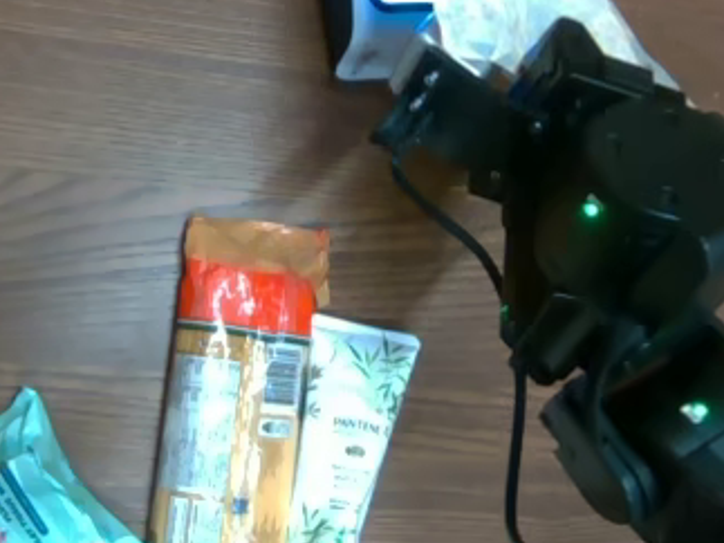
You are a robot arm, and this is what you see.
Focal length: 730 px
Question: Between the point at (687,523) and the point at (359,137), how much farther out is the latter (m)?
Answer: 0.442

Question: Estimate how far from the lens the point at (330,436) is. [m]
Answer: 0.465

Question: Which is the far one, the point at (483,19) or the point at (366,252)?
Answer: point at (366,252)

